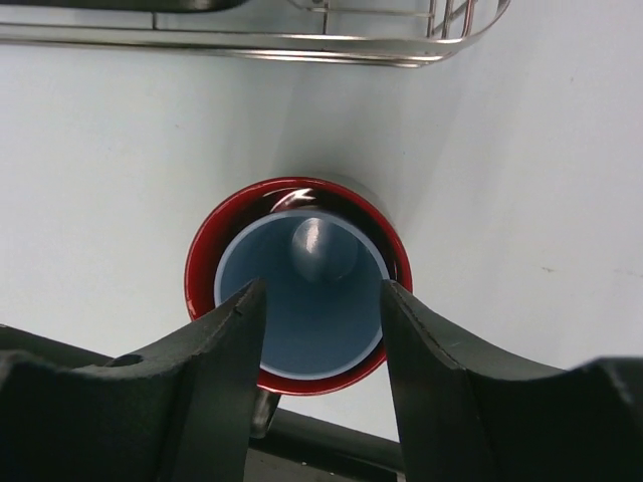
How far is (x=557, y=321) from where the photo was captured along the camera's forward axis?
0.885ft

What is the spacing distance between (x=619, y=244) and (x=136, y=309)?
34.6 centimetres

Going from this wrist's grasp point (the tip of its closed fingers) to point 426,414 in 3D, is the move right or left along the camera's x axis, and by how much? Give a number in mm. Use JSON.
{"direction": "right", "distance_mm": 24}

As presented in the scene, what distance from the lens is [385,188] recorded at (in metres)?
0.268

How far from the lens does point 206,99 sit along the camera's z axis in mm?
273

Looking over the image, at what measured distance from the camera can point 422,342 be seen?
8.8cm

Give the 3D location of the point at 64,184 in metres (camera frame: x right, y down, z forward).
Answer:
(-0.188, -0.037, 0.295)

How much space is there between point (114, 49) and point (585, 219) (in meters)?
0.337

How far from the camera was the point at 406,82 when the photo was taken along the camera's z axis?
0.843 ft

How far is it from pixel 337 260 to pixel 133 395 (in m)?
0.208

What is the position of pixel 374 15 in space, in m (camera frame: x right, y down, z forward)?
(0.035, -0.138, 0.251)

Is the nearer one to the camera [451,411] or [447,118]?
[451,411]

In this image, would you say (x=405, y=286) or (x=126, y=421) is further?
(x=405, y=286)

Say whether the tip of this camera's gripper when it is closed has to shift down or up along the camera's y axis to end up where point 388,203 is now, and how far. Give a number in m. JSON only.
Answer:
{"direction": "up", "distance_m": 0.039}

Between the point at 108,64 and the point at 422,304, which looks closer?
the point at 422,304

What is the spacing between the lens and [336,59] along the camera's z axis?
0.832 ft

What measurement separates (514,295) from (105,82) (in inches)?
12.57

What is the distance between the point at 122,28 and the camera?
26.4 cm

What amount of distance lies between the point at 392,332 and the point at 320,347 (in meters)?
0.071

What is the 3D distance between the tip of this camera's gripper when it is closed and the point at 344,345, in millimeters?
50

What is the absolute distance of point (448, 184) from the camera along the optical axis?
26.3cm

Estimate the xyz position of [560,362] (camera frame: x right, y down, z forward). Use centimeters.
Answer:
(17.0, 9.0, 27.4)

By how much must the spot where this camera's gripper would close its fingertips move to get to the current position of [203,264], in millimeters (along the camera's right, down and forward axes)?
(-50, -4, 28)

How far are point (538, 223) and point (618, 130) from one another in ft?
0.243

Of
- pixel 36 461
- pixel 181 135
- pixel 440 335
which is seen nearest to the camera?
pixel 36 461

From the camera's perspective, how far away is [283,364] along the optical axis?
17.6 cm

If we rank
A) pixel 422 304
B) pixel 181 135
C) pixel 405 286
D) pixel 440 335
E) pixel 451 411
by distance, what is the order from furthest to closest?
pixel 181 135
pixel 405 286
pixel 422 304
pixel 440 335
pixel 451 411
